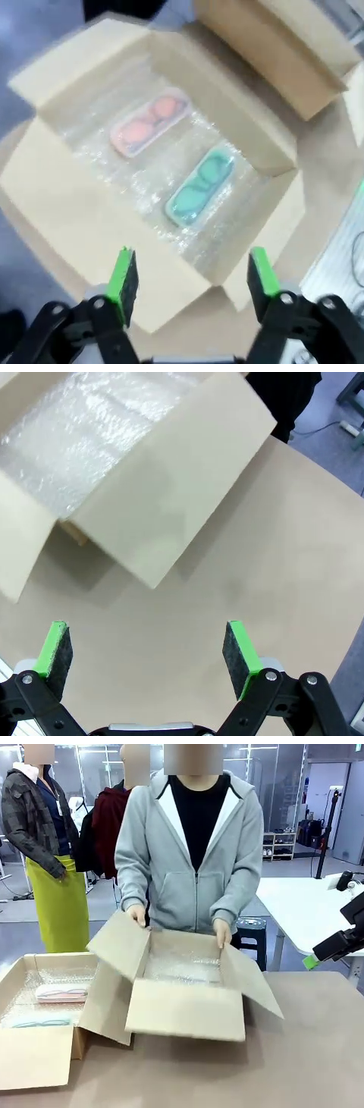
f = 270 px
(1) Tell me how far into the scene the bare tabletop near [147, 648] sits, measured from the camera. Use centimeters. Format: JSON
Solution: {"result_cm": 38.1}
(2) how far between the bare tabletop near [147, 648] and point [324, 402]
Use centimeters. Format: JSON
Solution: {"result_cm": 200.8}
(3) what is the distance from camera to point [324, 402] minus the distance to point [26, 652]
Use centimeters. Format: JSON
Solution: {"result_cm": 118.7}
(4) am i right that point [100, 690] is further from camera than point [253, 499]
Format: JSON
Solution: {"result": false}
